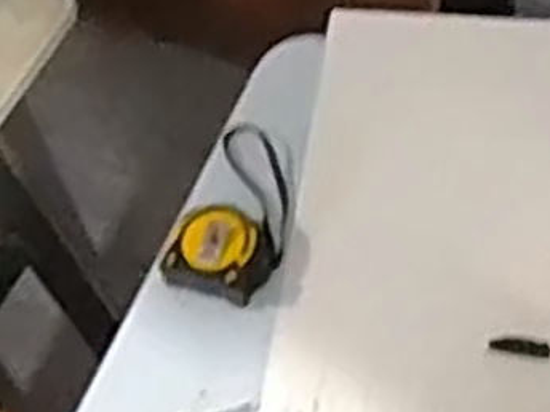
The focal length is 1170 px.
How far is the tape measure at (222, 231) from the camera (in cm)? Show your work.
Edges: (260, 127), (176, 287)
True span ≈ 13.8 cm
Apparent span = √((260 − 176)² + (287 − 127)²) = 181 px
Distance = focal length × true span / apparent span = 1170 × 13.8 / 181 = 89.2 cm
